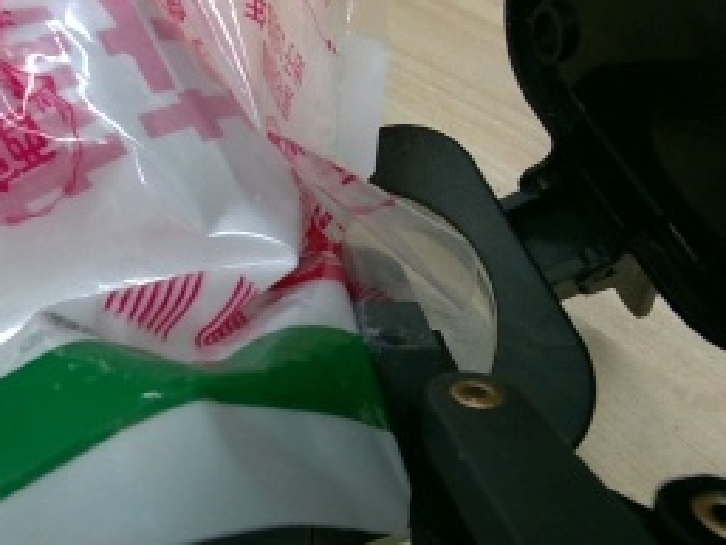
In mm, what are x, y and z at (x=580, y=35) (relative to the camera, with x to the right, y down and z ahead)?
(35, -38, 103)

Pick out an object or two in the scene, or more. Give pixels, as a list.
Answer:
- bag (38,173)

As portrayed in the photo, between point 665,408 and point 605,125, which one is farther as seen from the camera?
point 665,408

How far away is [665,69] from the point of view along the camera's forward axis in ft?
0.294

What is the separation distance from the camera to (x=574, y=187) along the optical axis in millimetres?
113

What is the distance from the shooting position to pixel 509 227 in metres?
0.116

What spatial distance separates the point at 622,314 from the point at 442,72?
0.109 meters

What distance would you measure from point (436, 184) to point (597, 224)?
0.029 m

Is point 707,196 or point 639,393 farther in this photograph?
point 639,393

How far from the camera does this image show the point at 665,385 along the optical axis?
0.583ft

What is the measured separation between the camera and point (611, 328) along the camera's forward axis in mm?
186

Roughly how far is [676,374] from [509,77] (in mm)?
113

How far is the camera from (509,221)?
0.383ft

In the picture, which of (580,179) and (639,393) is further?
(639,393)

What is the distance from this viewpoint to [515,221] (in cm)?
11.7

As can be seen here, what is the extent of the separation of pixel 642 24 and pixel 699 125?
1.6 cm

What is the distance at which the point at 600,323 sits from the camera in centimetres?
18.7

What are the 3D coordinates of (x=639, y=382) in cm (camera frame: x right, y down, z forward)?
(7.5, 3.0, 17.9)
